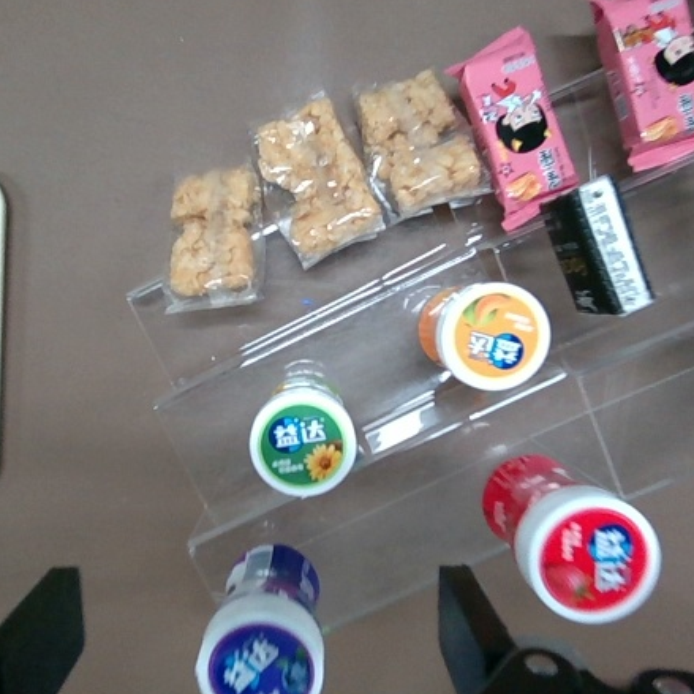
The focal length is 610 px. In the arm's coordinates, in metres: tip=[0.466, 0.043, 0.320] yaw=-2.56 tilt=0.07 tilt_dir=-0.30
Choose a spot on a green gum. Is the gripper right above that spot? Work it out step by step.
Green gum: pixel (301, 441)
Spot straight below the gripper: (301, 445)
Error right in the picture: about 0.000 m
Error up in the picture: about 0.002 m
Picture right, in the arm's axes = (cos(yaw), sin(yaw)) = (cos(-2.56), sin(-2.56)) = (-0.836, -0.549)
Picture up, in the arm's axes = (-sin(yaw), cos(yaw)) = (0.549, -0.836)
Move = error right * picture right + error up * picture up = 0.000 * (-0.836, -0.549) + 0.002 * (0.549, -0.836) = (0.001, -0.002) m
New position = tip + move = (0.466, 0.043) + (0.001, -0.002) = (0.467, 0.041) m
Distance to move = sqrt(0.001^2 + (-0.002)^2) = 0.002 m
Lined up (within 0.02 m)? 0.002 < 0.02, so yes
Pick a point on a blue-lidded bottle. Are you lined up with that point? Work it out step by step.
Blue-lidded bottle: pixel (261, 661)
Spot straight below the gripper: (301, 445)
Error right in the picture: about -0.015 m
Error up in the picture: about -0.079 m
Picture right, in the arm's axes = (cos(yaw), sin(yaw)) = (cos(-2.56), sin(-2.56)) = (-0.836, -0.549)
Picture up, in the arm's axes = (-sin(yaw), cos(yaw)) = (0.549, -0.836)
Move = error right * picture right + error up * picture up = -0.015 * (-0.836, -0.549) + (-0.079) * (0.549, -0.836) = (-0.031, 0.074) m
New position = tip + move = (0.466, 0.043) + (-0.031, 0.074) = (0.435, 0.117) m
Distance to move = sqrt((-0.031)^2 + 0.074^2) = 0.080 m
Lined up (within 0.02 m)? 0.080 >= 0.02, so no
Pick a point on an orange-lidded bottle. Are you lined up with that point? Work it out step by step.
Orange-lidded bottle: pixel (490, 335)
Spot straight below the gripper: (301, 445)
Error right in the picture: about 0.096 m
Error up in the picture: about 0.054 m
Picture right, in the arm's axes = (cos(yaw), sin(yaw)) = (cos(-2.56), sin(-2.56)) = (-0.836, -0.549)
Picture up, in the arm's axes = (-sin(yaw), cos(yaw)) = (0.549, -0.836)
Move = error right * picture right + error up * picture up = 0.096 * (-0.836, -0.549) + 0.054 * (0.549, -0.836) = (-0.051, -0.098) m
New position = tip + move = (0.466, 0.043) + (-0.051, -0.098) = (0.415, -0.055) m
Distance to move = sqrt((-0.051)^2 + (-0.098)^2) = 0.110 m
Lined up (within 0.02 m)? 0.110 >= 0.02, so no
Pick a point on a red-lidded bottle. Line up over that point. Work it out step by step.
Red-lidded bottle: pixel (582, 549)
Spot straight below the gripper: (301, 445)
Error right in the picture: about 0.119 m
Error up in the picture: about -0.033 m
Picture right, in the arm's axes = (cos(yaw), sin(yaw)) = (cos(-2.56), sin(-2.56)) = (-0.836, -0.549)
Picture up, in the arm's axes = (-sin(yaw), cos(yaw)) = (0.549, -0.836)
Move = error right * picture right + error up * picture up = 0.119 * (-0.836, -0.549) + (-0.033) * (0.549, -0.836) = (-0.118, -0.038) m
New position = tip + move = (0.466, 0.043) + (-0.118, -0.038) = (0.348, 0.005) m
Distance to move = sqrt((-0.118)^2 + (-0.038)^2) = 0.124 m
Lined up before the move (within 0.02 m)? 0.124 >= 0.02, so no
